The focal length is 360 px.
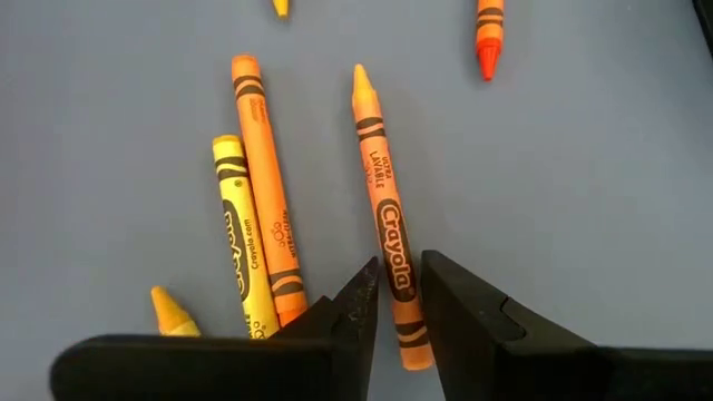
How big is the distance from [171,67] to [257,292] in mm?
75

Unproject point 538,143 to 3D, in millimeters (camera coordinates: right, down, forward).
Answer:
(56, -19, 112)

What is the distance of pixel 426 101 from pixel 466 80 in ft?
0.050

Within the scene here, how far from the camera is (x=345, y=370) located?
45 millimetres

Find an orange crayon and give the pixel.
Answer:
(265, 189)

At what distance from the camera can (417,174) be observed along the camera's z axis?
0.109 meters

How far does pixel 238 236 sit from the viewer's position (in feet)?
0.309

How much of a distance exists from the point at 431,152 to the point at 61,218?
10.9 centimetres

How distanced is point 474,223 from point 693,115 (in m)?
0.083

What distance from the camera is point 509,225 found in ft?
0.352

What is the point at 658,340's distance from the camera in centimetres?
10.3

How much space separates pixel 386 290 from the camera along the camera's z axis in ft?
0.336

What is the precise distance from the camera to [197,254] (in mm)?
102

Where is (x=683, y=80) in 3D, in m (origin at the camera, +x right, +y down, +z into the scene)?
(0.107, -0.041, 0.118)

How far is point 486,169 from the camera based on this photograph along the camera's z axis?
110 mm
